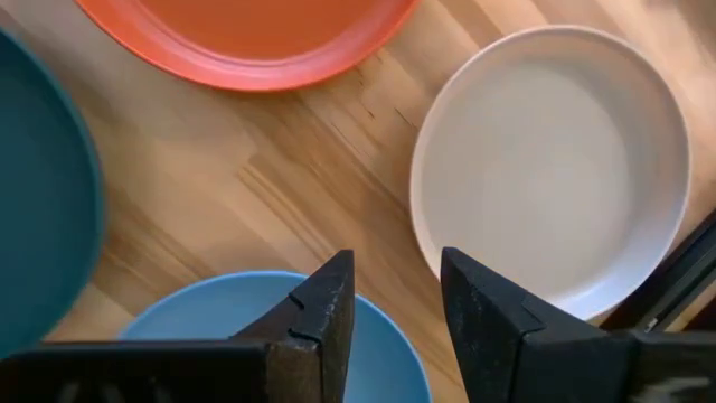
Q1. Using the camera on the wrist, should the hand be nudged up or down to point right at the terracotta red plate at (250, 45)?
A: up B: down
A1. A

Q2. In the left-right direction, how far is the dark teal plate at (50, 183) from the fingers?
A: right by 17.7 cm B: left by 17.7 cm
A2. B

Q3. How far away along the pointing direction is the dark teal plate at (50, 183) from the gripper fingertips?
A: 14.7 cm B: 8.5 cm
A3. B

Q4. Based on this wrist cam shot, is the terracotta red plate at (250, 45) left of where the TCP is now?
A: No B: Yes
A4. B

